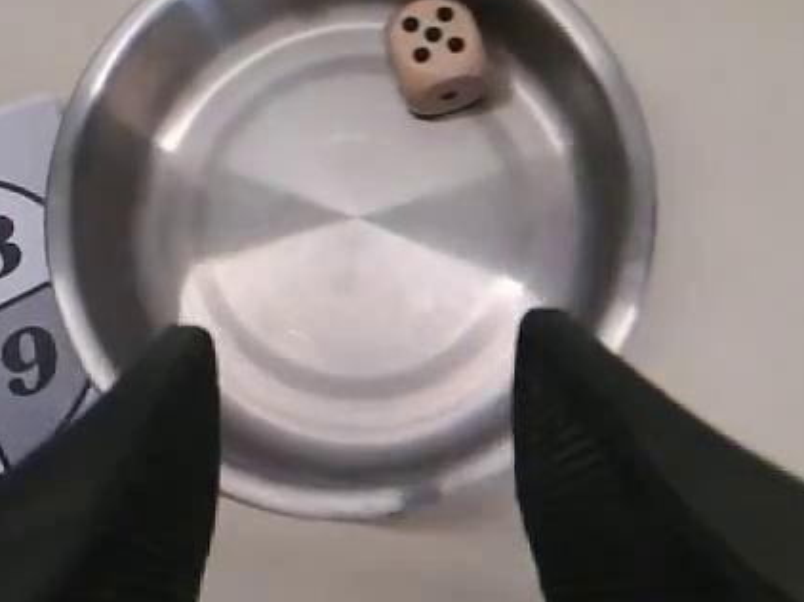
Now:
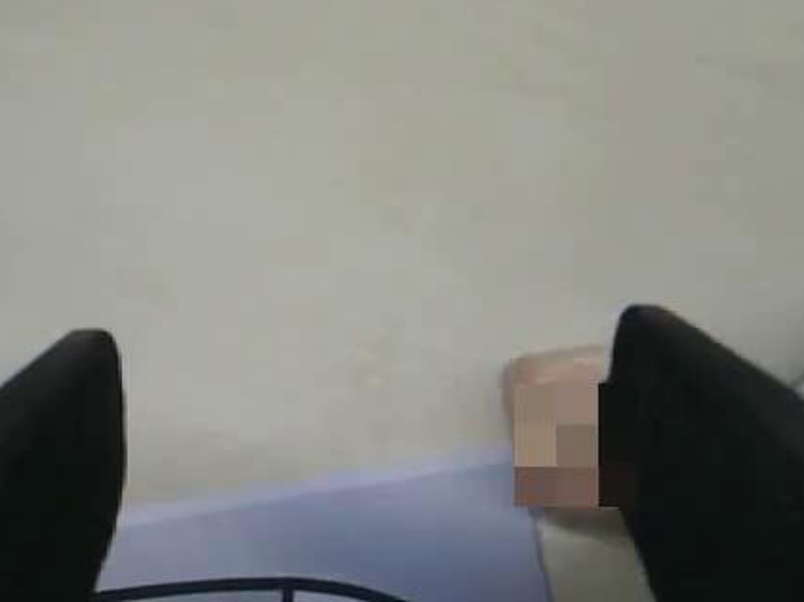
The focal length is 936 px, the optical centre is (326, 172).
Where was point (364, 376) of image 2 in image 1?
out of view
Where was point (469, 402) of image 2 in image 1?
[37, 65]
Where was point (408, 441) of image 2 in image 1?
[1, 90]
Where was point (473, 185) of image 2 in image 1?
out of view
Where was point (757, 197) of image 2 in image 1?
out of view
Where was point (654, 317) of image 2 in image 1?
on the gripper
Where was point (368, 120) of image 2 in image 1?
out of view
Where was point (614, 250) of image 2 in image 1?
out of view
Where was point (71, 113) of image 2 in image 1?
out of view
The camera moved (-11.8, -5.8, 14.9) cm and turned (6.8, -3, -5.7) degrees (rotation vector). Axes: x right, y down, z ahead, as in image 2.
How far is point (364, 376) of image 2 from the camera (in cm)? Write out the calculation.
Same point in image 1: out of view, so can't triangulate
Depth ≈ 21.1 cm
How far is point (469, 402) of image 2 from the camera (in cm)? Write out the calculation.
Same point in image 1: (37, 65)
Lens distortion: small
Without the rotation = (37, 65) rotated by (-6.8, 3, 5.7) degrees = (98, 152)
Parallax in x = 98 - 469 = -371 px
Pixels from centre = 98 - 326 = -228 px
Depth = (focal length × move right - pixels from centre × move ahead) / parallax = (936 × (-11.8) - (-228) × 14.9) / (-371) = (-11044.8 - (-3397.2)) / (-371) = -7647.6 / (-371) = 20.6 cm
